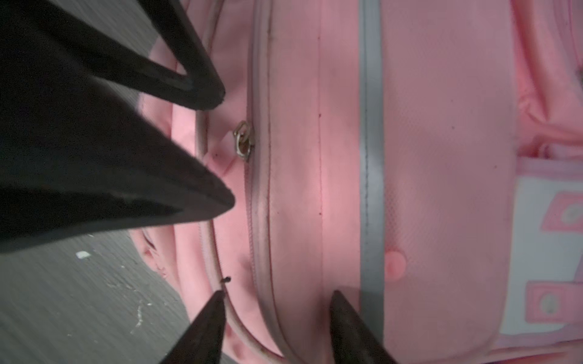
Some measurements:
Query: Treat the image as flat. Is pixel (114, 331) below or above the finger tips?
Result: Below
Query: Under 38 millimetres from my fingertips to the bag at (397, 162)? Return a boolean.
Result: False
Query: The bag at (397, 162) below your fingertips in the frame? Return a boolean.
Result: False
